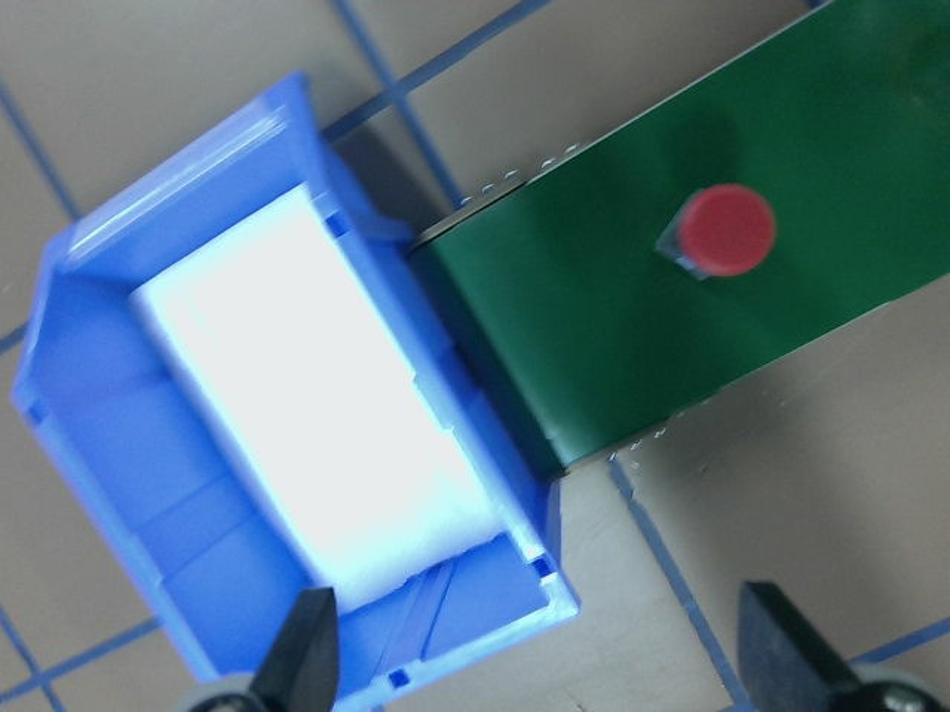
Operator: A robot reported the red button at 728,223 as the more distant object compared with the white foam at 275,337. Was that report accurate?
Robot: No.
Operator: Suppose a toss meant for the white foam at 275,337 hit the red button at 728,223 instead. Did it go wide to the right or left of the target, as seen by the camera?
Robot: Right.
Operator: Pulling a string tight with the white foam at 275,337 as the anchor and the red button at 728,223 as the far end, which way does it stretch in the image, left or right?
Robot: Right.
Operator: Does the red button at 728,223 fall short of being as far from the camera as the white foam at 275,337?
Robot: Yes.
